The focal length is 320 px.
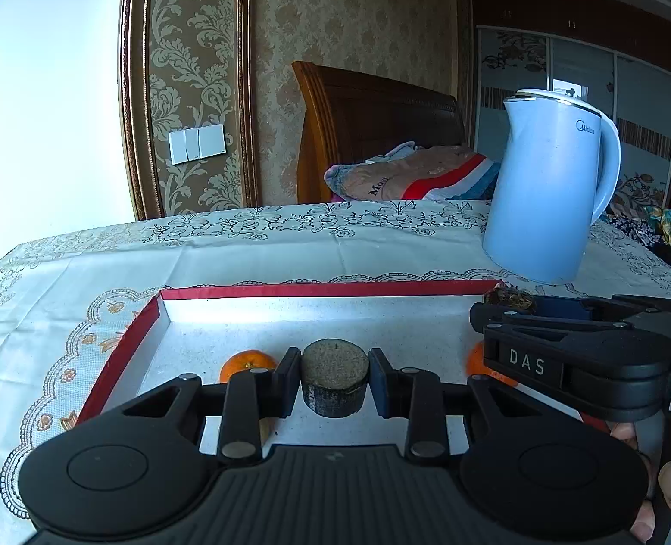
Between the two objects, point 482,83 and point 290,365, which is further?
point 482,83

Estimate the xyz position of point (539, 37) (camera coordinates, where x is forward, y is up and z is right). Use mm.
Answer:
(2195, 2498, 2156)

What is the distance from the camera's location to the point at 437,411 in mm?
75

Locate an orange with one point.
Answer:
(248, 365)

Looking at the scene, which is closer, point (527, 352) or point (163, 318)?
point (527, 352)

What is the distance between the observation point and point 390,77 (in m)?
1.519

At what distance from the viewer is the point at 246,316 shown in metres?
0.272

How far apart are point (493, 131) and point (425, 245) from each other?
342.7 centimetres

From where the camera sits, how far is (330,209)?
0.543 metres

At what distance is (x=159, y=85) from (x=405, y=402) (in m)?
0.883

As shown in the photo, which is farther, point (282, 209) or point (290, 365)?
point (282, 209)

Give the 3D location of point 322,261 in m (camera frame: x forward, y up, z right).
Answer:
(0.379, 0.013, -0.016)

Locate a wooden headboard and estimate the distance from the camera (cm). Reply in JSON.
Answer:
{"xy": [372, 116], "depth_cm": 131.3}

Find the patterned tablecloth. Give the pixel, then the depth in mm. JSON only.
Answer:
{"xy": [251, 245], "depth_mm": 410}

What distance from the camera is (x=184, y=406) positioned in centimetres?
7.5

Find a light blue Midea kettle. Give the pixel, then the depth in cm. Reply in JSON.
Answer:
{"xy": [549, 189], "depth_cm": 30.9}

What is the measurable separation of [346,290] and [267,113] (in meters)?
0.953

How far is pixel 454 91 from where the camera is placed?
2.291m

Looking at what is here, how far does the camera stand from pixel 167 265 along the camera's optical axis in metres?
0.367

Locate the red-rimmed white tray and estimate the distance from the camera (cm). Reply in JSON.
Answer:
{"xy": [269, 291], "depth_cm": 26.7}

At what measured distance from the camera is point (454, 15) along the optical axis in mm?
1938

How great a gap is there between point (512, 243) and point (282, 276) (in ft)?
0.924
